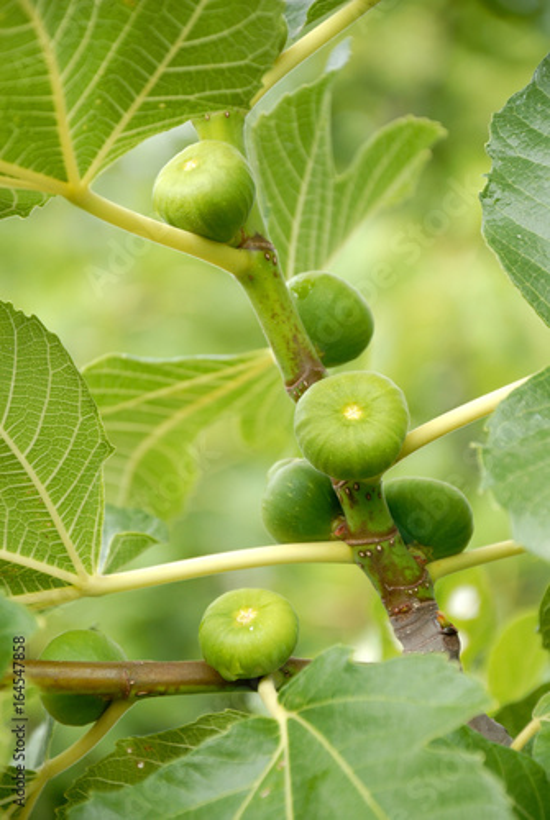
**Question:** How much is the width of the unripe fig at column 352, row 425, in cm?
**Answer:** Roughly 3.7 cm.

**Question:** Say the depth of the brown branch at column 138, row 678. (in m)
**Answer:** Roughly 0.519 m.

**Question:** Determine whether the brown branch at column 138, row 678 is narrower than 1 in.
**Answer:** Yes.

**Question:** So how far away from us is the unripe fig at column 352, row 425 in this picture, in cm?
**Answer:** Roughly 51.3 cm.

